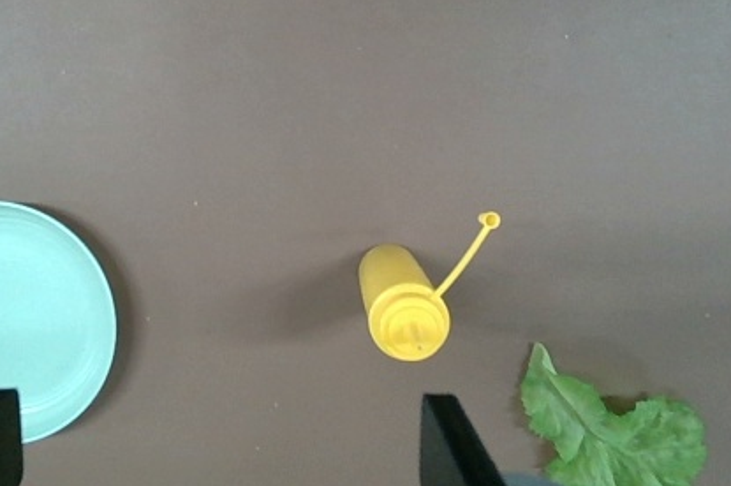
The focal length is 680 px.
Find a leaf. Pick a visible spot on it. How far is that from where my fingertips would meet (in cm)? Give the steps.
Where the fingertips would meet: at (227, 409), depth ≈ 16.4 cm
Leaf: at (629, 465), depth ≈ 53.0 cm
Ahead = object depth - fingertip depth = 53.0 - 16.4 = 36.6 cm
Right of the fingertips ≈ 29.1 cm
Down from the fingertips ≈ 17.9 cm
Total distance = sqrt(ahead^2 + right^2 + down^2) = sqrt(36.6^2 + 29.1^2 + 17.9^2) = 50.1 cm
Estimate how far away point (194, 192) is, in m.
0.549
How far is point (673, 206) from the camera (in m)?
0.527
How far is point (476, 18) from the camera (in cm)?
52.8
